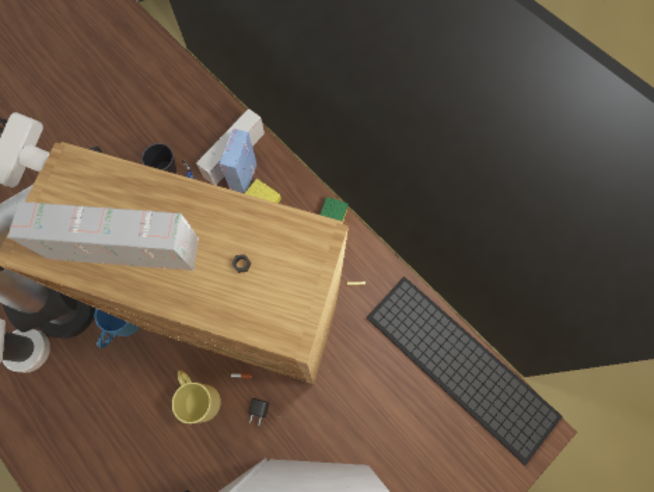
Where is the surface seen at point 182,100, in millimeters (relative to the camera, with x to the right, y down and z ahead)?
(-381, -386, 1391)

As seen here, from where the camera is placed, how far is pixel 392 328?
3.990 ft

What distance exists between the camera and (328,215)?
1.27 m

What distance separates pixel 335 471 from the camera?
1.00m

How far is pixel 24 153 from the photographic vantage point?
1071 millimetres

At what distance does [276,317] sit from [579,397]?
65.05 inches

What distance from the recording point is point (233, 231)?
0.65m

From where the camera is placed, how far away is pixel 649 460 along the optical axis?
6.147 feet

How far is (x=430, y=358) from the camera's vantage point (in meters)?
1.20

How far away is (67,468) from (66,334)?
0.28m

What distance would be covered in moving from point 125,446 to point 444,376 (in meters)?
0.69

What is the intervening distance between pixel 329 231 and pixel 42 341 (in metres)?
0.85

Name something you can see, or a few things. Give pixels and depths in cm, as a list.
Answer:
- keyboard (465,370): 119.4 cm
- box (238,161): 116.8 cm
- mug (195,401): 118.1 cm

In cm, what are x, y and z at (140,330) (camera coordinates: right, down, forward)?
(-42.3, 18.8, 122.5)

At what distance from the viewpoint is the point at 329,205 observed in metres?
1.28
